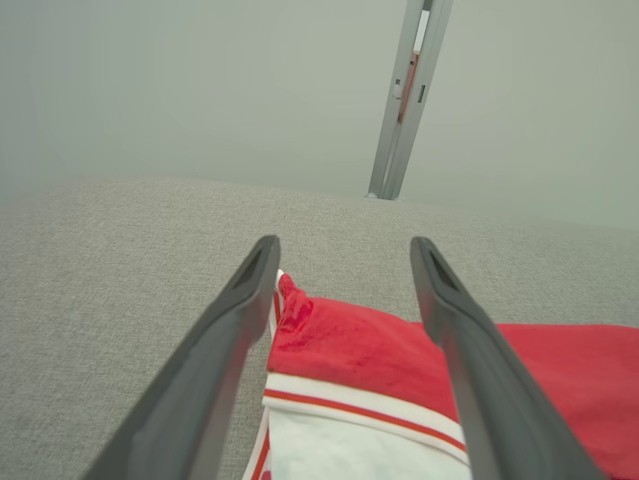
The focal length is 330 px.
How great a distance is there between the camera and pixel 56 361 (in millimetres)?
209

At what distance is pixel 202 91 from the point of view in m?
0.673

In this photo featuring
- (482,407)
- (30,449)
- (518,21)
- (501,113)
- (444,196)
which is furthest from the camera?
(444,196)

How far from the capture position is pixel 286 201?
1.407ft

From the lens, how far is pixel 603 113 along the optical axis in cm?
68.3

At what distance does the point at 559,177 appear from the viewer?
76.8 centimetres

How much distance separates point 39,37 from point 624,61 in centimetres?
119.7

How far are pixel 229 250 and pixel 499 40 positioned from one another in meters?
0.674

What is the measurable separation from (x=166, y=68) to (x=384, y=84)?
1.463ft

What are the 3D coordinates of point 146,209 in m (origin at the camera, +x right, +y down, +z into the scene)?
(-0.193, -0.035, 0.369)

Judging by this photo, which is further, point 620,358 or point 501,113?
point 501,113

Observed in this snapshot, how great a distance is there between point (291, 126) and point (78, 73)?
1.443ft

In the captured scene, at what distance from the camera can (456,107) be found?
0.682 meters

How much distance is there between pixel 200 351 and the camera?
0.222ft

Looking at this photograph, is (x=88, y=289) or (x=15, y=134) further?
(x=15, y=134)

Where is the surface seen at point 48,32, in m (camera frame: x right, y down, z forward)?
(-0.524, -0.401, 0.609)

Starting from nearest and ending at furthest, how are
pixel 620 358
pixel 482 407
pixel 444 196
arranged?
pixel 482 407 < pixel 620 358 < pixel 444 196

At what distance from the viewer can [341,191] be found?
79.7 centimetres

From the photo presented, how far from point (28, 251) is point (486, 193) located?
0.856 meters

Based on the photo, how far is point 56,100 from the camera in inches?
26.69

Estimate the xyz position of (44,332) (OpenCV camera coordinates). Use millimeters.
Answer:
(-188, 63, 225)

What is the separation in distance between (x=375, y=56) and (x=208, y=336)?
0.702 meters

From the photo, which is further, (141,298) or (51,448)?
(141,298)
